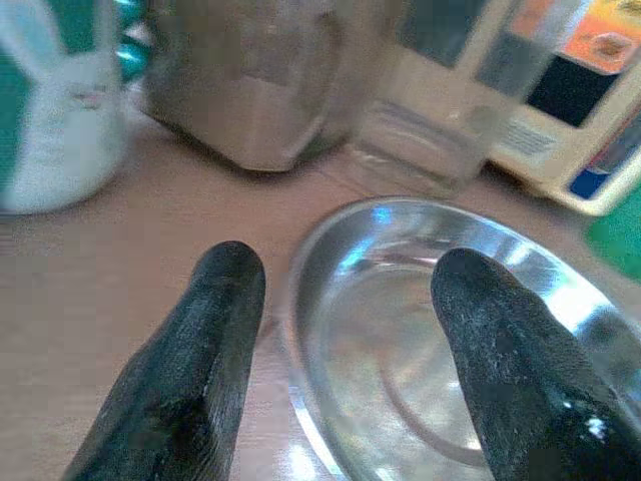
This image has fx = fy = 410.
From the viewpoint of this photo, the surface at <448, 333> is 3.6 inches away.
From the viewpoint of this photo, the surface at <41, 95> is 5.2 inches away.
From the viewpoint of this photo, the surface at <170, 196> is 8.2 inches away.
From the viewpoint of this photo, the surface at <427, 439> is 5.9 inches away.
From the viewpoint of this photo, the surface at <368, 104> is 9.3 inches away.
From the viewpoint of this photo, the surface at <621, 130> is 9.3 inches away.
